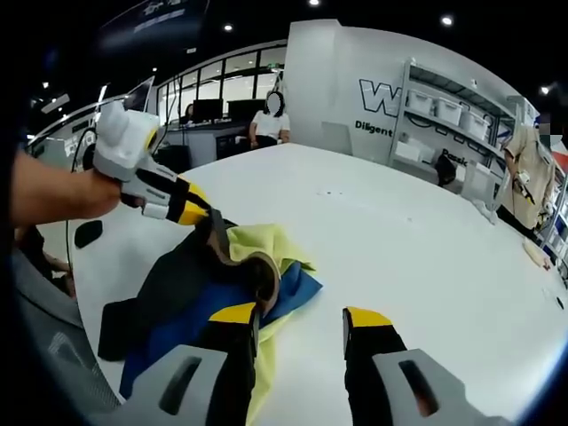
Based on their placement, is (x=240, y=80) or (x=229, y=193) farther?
(x=240, y=80)

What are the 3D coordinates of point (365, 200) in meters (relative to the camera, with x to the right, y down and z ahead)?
(0.189, -0.061, 0.484)

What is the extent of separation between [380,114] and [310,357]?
104.79 inches

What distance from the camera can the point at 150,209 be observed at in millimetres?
165

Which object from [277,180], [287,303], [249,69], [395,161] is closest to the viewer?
[287,303]

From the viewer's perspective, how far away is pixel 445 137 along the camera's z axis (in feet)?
5.488

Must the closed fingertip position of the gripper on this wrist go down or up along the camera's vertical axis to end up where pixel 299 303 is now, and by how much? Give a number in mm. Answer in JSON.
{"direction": "down", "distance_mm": 35}

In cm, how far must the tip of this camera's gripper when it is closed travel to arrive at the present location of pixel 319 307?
9.5

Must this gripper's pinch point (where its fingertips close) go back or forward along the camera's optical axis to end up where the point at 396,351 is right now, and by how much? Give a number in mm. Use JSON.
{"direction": "back", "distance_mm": 72}

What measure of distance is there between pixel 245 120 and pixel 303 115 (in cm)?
91.8

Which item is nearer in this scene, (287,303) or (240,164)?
(287,303)

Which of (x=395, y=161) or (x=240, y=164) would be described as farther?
(x=395, y=161)

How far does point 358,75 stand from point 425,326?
2767mm

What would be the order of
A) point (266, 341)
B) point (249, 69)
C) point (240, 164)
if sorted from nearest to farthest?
1. point (266, 341)
2. point (240, 164)
3. point (249, 69)

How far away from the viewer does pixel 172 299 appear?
6.53 inches

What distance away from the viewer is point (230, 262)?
0.191 metres

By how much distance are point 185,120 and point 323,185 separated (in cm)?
278.6

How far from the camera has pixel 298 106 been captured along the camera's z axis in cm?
224.2

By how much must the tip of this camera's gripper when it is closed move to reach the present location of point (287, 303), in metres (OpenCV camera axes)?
(-0.020, 0.033, 0.064)

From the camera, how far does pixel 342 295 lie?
0.225 meters

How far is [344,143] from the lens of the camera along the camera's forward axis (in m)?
1.926

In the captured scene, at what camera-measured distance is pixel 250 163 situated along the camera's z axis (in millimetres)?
660

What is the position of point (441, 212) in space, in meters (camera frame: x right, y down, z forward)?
(0.499, -0.034, 0.499)

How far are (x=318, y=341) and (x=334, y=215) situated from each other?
0.274 meters

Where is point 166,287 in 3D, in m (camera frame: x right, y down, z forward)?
(-0.155, 0.077, 0.176)

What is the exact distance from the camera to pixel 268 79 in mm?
2785

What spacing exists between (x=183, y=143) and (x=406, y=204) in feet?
8.428
